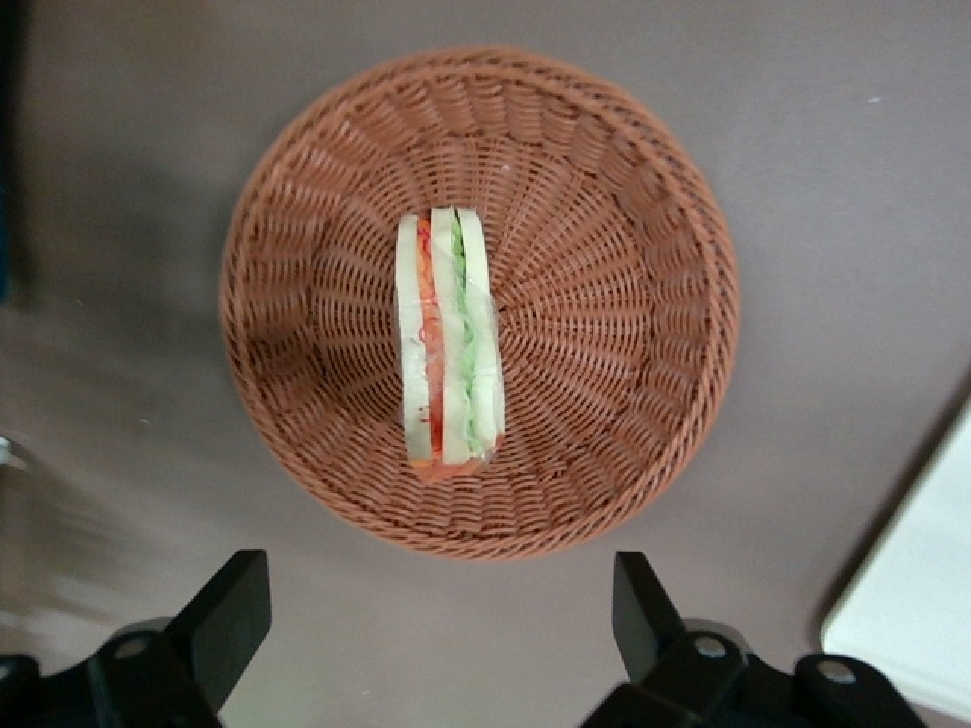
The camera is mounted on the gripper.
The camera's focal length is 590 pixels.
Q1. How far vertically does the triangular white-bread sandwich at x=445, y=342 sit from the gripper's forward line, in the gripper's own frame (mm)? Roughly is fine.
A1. up by 45 millimetres

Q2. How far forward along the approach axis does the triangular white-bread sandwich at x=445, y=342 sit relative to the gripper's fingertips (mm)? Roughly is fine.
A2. ~141 millimetres

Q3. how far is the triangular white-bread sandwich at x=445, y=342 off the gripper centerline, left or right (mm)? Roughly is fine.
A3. left by 9 millimetres

